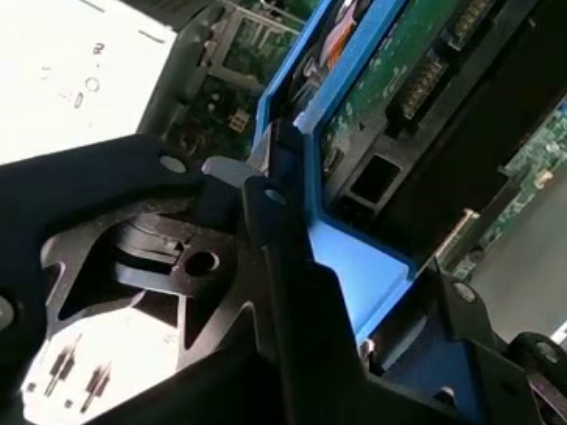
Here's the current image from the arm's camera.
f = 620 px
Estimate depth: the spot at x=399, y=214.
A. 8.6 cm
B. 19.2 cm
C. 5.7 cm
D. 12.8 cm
D.
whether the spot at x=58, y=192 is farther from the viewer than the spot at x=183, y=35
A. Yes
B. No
B.
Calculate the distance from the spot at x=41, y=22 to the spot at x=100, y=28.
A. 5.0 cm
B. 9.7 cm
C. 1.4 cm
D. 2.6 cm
D.
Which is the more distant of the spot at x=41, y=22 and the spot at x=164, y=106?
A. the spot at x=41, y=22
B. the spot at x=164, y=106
B.
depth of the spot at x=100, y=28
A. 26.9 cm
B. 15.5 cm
A.
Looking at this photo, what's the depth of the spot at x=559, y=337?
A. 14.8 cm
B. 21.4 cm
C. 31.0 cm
C.
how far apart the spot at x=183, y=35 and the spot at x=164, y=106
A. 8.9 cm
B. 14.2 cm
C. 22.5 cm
A.
